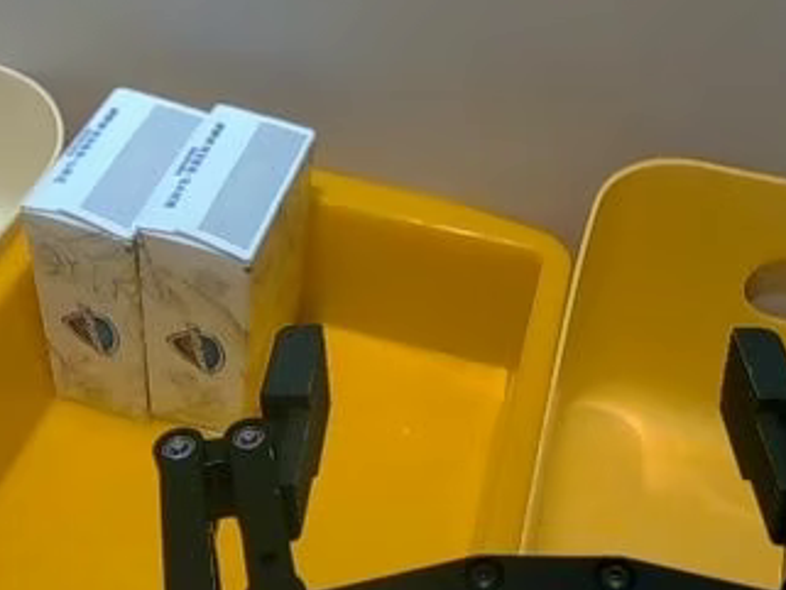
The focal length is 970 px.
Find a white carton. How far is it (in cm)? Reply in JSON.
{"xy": [82, 209], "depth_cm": 27.9}
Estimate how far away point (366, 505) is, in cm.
33.2
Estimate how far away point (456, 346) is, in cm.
37.5
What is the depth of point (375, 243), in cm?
35.0
